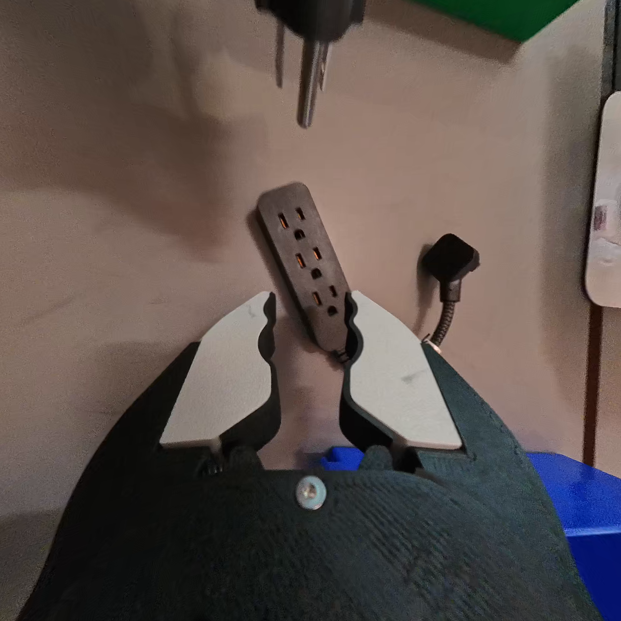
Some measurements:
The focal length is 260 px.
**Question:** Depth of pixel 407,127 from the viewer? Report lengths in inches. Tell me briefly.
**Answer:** I'd estimate 9 inches.

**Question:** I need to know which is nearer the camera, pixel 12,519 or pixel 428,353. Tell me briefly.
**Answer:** It's pixel 428,353.

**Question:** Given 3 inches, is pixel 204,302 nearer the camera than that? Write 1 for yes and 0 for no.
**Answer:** 0

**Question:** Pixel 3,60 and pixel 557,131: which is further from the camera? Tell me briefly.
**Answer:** Pixel 557,131, I'd say.

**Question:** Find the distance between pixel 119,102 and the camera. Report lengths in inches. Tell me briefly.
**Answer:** Maybe 7 inches.

